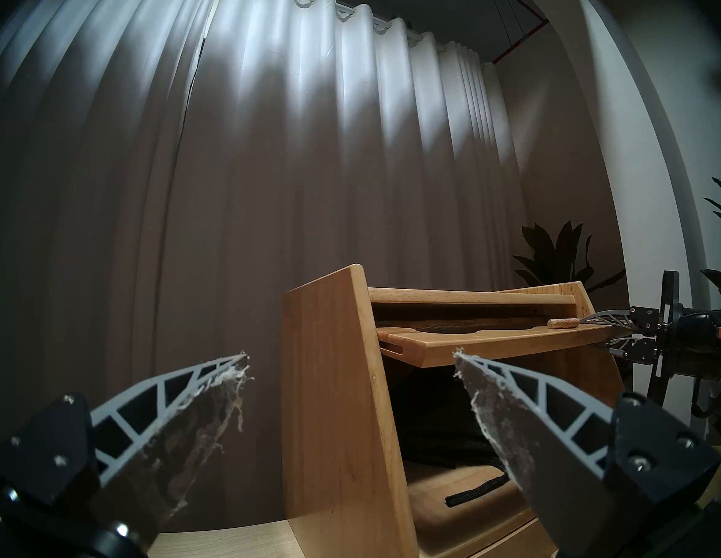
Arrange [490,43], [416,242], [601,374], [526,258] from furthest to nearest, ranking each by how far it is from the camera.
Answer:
[490,43], [526,258], [416,242], [601,374]

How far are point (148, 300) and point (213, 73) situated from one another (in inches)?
36.80

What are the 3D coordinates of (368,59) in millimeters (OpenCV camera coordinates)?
(44, -1155, 1447)

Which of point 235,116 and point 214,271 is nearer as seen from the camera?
point 214,271

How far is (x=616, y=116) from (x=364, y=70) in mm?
1164

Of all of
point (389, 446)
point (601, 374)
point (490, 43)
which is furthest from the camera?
point (490, 43)

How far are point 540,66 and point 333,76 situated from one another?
1535 millimetres

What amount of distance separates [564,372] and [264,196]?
1055mm

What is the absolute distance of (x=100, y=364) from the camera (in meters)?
0.75

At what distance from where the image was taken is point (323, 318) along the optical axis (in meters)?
0.32

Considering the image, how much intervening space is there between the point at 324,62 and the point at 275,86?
0.31 metres

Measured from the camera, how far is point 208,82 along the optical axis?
1.06m

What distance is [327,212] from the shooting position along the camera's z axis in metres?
1.20

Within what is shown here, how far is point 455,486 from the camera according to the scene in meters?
0.28

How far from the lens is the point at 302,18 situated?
1.39 metres

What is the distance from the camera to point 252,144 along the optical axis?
3.646ft

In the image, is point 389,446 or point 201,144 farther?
point 201,144

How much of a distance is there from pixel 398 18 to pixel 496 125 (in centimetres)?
93.3

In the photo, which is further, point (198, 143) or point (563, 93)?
point (563, 93)

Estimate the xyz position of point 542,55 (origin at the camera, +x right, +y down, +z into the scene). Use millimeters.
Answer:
(1284, -1573, 1759)

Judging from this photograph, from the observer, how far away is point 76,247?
772 millimetres

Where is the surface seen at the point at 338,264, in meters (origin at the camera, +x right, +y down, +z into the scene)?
(-0.084, -0.055, 1.169)

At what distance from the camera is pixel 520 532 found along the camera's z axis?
0.680 ft
